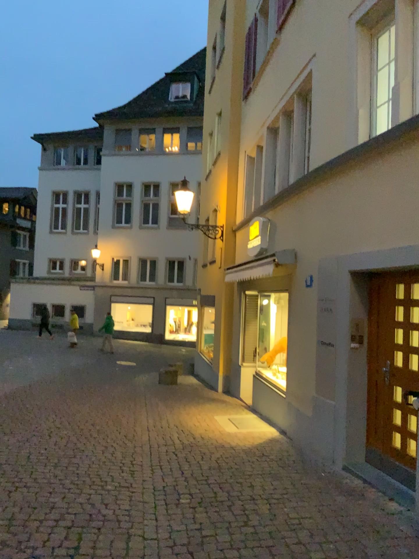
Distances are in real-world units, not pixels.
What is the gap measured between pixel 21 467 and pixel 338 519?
273 cm

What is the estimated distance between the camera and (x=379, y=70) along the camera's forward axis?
15.3 ft

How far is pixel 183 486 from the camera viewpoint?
404 centimetres

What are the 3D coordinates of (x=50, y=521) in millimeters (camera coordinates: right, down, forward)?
(-1092, 1711, 3195)

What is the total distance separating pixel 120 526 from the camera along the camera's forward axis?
10.6 ft

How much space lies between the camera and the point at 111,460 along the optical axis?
15.1 feet

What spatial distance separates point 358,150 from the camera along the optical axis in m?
4.68

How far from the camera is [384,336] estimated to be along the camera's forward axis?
464cm

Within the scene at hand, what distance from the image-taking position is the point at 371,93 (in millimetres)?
4758

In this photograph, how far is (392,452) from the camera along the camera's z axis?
4449mm

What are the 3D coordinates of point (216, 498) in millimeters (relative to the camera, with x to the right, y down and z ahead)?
(61, 1846, 3816)

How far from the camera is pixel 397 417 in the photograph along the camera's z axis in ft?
14.5

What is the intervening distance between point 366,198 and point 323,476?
271 cm

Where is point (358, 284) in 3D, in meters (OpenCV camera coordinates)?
(1.60, 0.11, 4.97)
